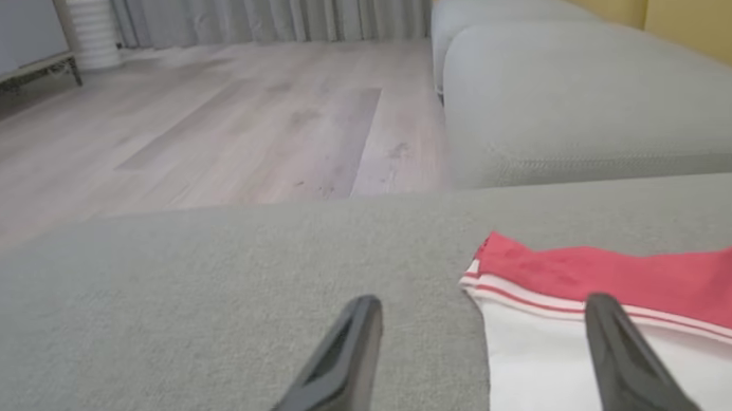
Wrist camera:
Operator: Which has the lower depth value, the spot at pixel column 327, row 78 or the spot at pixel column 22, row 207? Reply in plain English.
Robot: The spot at pixel column 22, row 207 is closer.
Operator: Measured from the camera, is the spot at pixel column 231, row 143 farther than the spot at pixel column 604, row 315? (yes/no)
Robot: yes
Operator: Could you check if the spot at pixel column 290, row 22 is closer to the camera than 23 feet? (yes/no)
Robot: yes
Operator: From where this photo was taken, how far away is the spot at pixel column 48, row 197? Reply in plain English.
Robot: Roughly 5.2 feet from the viewpoint.
